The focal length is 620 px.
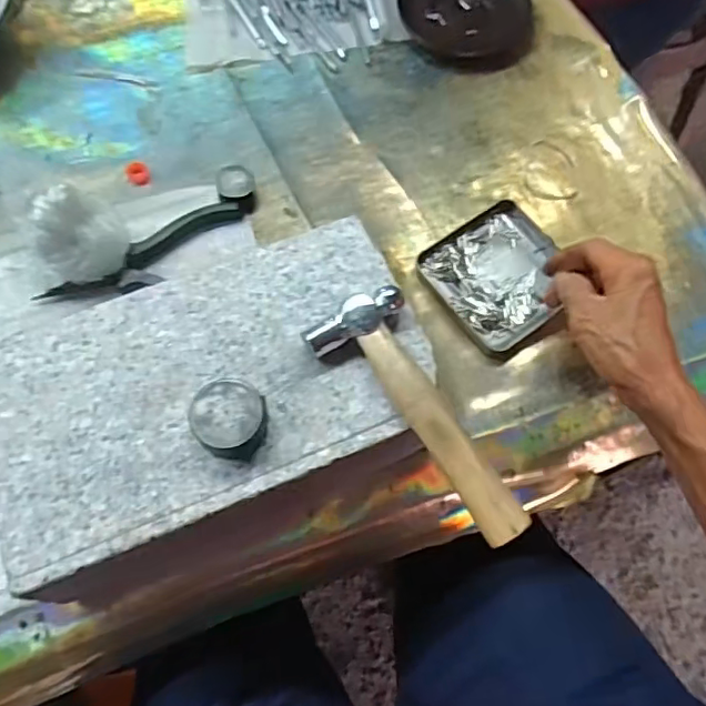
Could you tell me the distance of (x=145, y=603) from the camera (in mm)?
387

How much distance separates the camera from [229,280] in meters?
0.371

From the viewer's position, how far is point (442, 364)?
0.431 m

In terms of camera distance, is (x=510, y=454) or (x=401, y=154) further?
(x=401, y=154)

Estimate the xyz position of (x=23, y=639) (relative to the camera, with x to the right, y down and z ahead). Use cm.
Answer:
(-19.6, 17.1, 36.9)

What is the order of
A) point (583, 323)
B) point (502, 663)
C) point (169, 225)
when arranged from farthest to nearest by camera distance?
point (169, 225)
point (502, 663)
point (583, 323)

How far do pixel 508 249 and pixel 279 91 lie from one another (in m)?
0.241

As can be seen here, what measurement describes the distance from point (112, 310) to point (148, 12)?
36.7 cm

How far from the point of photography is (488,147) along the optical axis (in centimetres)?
52.1

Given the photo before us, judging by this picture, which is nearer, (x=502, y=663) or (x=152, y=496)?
(x=152, y=496)

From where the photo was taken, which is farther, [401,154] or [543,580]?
[401,154]

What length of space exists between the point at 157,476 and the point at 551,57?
492mm

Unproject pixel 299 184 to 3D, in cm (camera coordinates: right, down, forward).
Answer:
(-4.3, -13.4, 49.4)

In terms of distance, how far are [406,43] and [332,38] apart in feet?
0.221

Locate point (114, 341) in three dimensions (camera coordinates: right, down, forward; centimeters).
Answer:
(-13.5, -0.7, 35.3)

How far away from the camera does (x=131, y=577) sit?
0.378m

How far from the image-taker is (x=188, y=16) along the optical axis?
1.866ft

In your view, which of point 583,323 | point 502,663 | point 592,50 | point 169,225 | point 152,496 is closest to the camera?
point 152,496

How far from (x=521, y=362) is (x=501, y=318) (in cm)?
3.7

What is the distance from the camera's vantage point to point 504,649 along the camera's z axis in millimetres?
413

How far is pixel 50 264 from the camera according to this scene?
1.370 ft

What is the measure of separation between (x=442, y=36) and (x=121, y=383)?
0.433 meters

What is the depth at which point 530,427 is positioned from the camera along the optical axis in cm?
42.0
